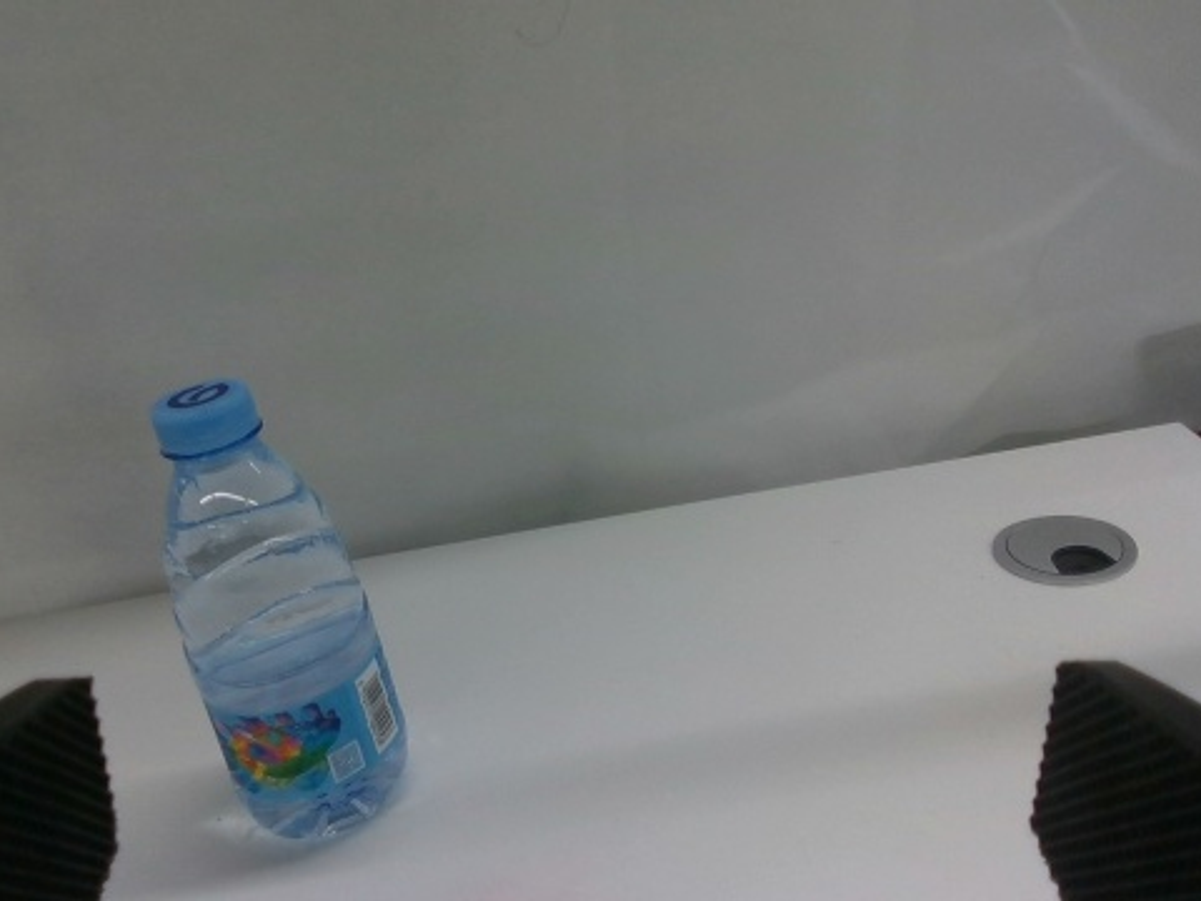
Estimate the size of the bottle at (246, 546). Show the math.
Actual size ≈ 16.5 cm
Edges: (188, 390), (350, 826)
Size in the image = √((350 - 188)² + (826 - 390)²) = 465 px
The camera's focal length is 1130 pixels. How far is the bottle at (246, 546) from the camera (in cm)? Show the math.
Distance from the camera = focal length · actual size / size in the image = 1130 · 16.5 / 465 = 40.1 cm
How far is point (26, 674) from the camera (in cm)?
55.6
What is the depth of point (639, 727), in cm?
43.4
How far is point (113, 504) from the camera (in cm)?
59.1
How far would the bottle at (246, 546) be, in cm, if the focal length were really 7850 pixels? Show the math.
Distance from the camera = focal length · actual size / size in the image = 7850 · 16.5 / 465 = 278.5 cm
